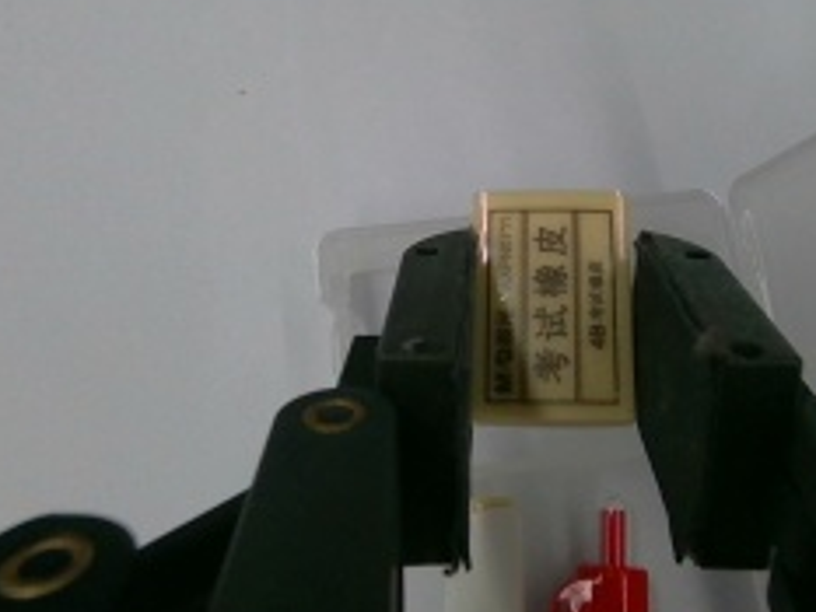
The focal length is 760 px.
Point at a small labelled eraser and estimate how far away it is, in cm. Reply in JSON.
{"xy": [555, 340], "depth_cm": 9.6}
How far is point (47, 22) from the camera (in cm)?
17.0
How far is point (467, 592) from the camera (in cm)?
12.9
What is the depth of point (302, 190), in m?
0.157
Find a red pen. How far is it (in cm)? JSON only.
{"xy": [600, 606], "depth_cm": 12.2}
